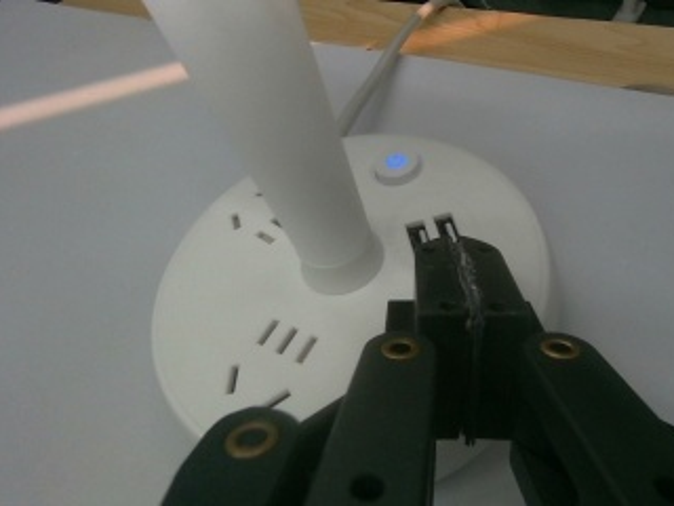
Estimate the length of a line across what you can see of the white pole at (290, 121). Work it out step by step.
Actual size ≈ 2.1 cm
Edge pixels: (239, 152), (328, 99)
Apparent size = √((328 − 239)² + (152 − 99)²) = 104 px
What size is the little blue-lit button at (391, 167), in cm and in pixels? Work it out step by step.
Actual size ≈ 1.5 cm
Edge pixels: (375, 167), (420, 167)
Apparent size = 420 − 375 = 45 px
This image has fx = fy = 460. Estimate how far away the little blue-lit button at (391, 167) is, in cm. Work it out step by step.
Depth = focal length × actual size / apparent size = 460 × 1.5 / 45 = 15.3 cm
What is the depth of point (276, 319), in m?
0.12
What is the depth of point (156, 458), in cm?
13.5
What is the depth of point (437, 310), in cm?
7.7
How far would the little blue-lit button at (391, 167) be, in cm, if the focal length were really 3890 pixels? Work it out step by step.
Depth = focal length × actual size / apparent size = 3890 × 1.5 / 45 = 129.7 cm
